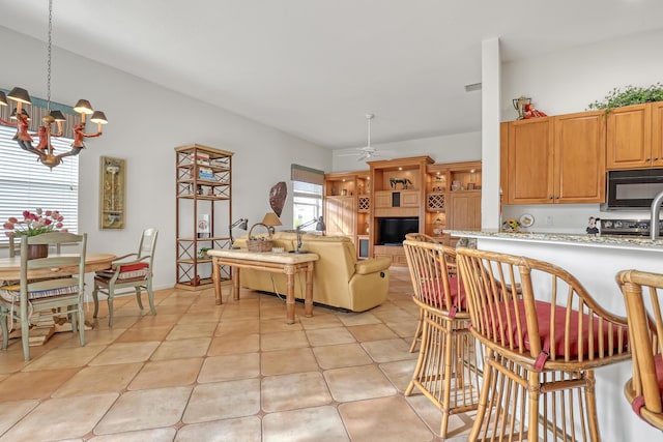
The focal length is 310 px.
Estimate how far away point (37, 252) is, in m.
2.518
